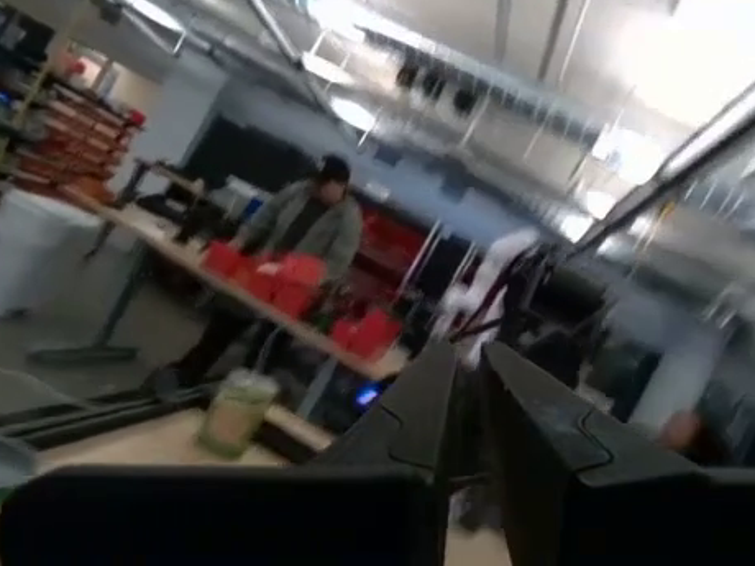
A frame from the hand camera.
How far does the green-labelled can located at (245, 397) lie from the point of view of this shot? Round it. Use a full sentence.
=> Looking through the camera, the green-labelled can located at (245, 397) is about 69 cm away.
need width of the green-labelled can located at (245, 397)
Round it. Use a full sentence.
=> Edge to edge, the green-labelled can located at (245, 397) spans 7 cm.
